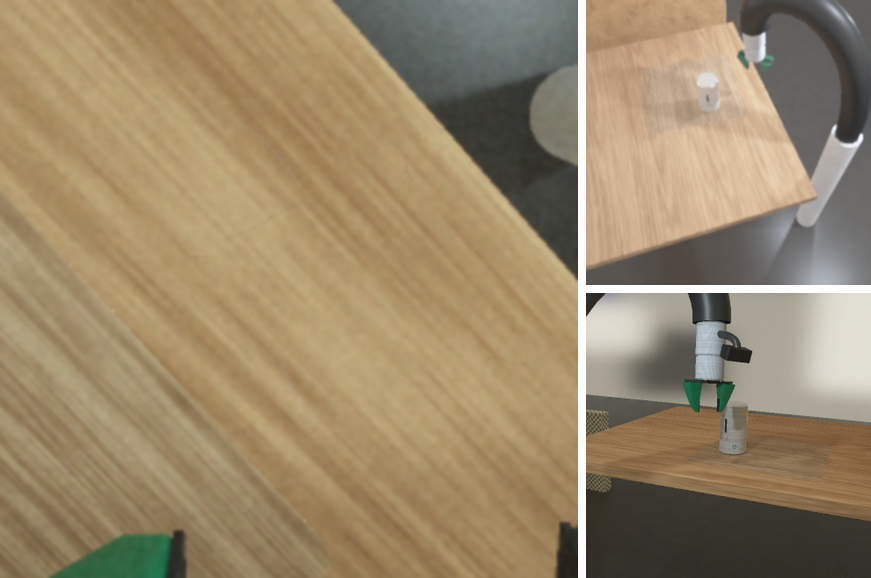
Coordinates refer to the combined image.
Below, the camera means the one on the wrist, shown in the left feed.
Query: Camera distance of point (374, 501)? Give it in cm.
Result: 25.2 centimeters.
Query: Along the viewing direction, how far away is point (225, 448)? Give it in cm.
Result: 24.5 centimeters.
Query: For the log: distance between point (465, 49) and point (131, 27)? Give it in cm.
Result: 73.5 centimeters.
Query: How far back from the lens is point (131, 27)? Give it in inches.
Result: 8.5 inches.
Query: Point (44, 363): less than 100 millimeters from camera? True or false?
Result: False.
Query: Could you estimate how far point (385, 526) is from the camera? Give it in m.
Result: 0.255 meters.
